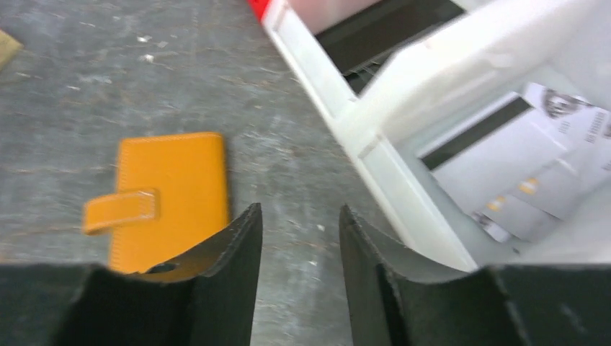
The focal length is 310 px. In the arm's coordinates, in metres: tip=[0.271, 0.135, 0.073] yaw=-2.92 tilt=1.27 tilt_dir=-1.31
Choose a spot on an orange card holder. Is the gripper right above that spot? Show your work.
Orange card holder: pixel (164, 213)
Spot straight below the gripper: (312, 234)
Gap right in the picture ≈ -0.095 m
Gap up in the picture ≈ 0.011 m
Picture right, in the arm's axes = (cos(yaw), sin(yaw)) = (cos(-2.92), sin(-2.92)) = (-0.976, -0.220)
Picture up, in the arm's axes = (-sin(yaw), cos(yaw)) = (0.220, -0.976)
Move = gap right × picture right + gap up × picture up = -0.095 × (-0.976, -0.220) + 0.011 × (0.220, -0.976) = (0.095, 0.010) m
Goal = tip + move = (0.271, 0.135) + (0.095, 0.010) = (0.366, 0.145) m
Length of the move = √(0.095² + 0.010²) = 0.096 m
Lined up (within 0.02 m)? 0.096 ≥ 0.02, so no
